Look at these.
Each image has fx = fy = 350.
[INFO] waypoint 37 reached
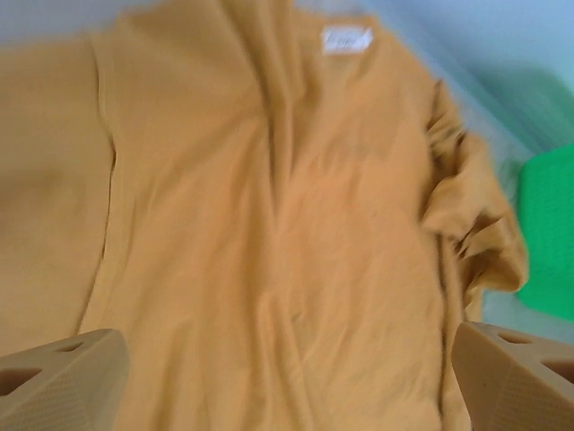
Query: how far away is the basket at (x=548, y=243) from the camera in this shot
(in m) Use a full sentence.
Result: Relative to the camera, the basket at (x=548, y=243) sits at a depth of 0.400 m.
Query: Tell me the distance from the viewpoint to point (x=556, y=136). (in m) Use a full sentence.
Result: Seen from the camera, point (x=556, y=136) lies at a depth of 0.542 m.
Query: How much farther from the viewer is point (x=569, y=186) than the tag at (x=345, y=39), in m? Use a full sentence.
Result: The front-to-back separation from the tag at (x=345, y=39) back to point (x=569, y=186) is 0.112 m.
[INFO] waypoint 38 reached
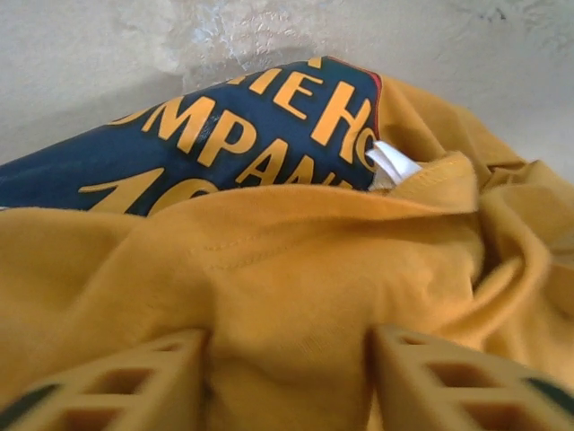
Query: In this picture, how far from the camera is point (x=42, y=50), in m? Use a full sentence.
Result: Point (x=42, y=50) lies at roughly 0.130 m from the camera.
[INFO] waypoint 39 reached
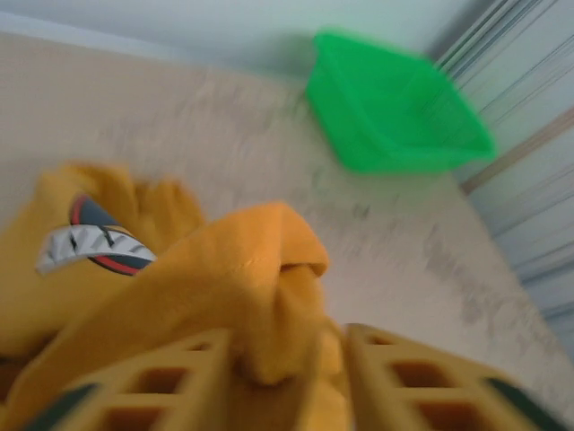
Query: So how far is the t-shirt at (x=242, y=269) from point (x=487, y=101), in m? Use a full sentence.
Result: The actual distance between the t-shirt at (x=242, y=269) and point (x=487, y=101) is close to 0.810 m.
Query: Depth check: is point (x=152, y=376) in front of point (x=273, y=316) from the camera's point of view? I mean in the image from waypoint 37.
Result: yes
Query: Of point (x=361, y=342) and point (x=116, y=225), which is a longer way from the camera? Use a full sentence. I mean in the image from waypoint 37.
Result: Between point (x=361, y=342) and point (x=116, y=225), the greater distance from the camera belongs to point (x=361, y=342).
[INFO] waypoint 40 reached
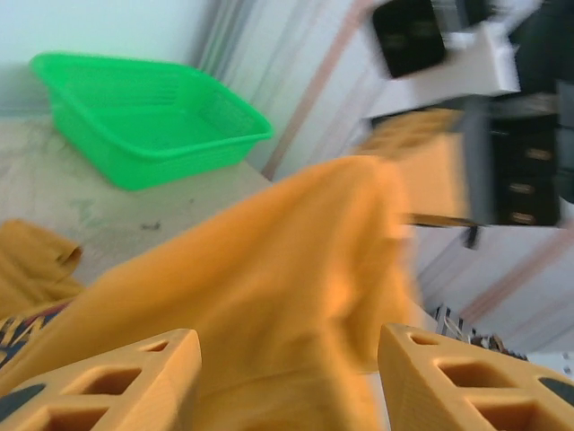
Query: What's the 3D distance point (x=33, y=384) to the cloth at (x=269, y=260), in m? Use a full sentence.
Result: The real-world distance between point (x=33, y=384) and the cloth at (x=269, y=260) is approximately 0.077 m.
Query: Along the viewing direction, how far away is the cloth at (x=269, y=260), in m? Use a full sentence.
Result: The cloth at (x=269, y=260) lies at roughly 0.127 m from the camera.
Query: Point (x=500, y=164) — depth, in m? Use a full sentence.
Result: Point (x=500, y=164) appears at a camera distance of 0.172 m.
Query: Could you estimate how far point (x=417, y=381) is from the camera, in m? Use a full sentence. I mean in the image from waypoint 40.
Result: Point (x=417, y=381) sits 0.068 m from the camera.
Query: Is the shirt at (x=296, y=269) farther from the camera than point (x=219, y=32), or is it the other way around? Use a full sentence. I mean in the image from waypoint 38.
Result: In terms of distance to the camera, between the shirt at (x=296, y=269) and point (x=219, y=32) the larger belongs to point (x=219, y=32).
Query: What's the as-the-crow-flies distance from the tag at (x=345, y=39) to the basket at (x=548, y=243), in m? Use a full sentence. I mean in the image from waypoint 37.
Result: A string stretched from the tag at (x=345, y=39) to the basket at (x=548, y=243) would measure 0.332 m.
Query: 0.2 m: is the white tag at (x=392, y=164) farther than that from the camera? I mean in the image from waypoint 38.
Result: no
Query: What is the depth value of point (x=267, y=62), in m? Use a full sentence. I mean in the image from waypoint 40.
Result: Point (x=267, y=62) is at a depth of 0.760 m.
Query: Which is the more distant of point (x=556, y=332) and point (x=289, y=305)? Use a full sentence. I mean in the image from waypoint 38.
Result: Comparing point (x=556, y=332) with point (x=289, y=305), the object at greater depth is point (x=556, y=332).
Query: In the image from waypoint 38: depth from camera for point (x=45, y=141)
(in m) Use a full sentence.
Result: The depth of point (x=45, y=141) is 0.128 m.
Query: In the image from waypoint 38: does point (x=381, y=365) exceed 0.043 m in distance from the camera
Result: yes
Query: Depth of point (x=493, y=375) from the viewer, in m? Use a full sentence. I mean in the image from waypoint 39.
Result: The depth of point (x=493, y=375) is 0.064 m.
